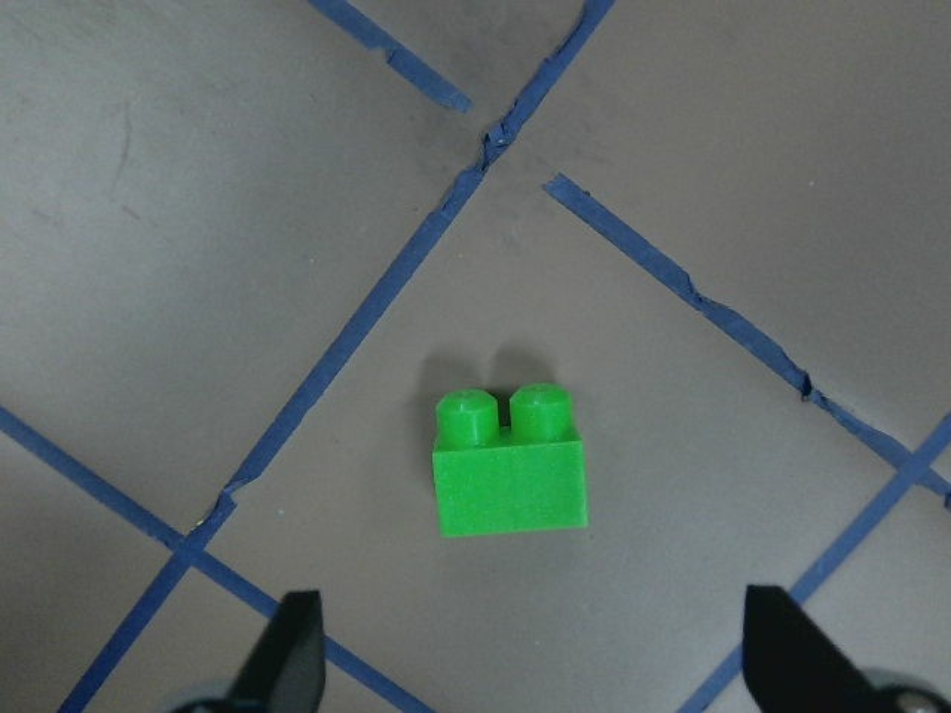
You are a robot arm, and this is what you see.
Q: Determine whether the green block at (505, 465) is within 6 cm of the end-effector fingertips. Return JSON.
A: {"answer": false}
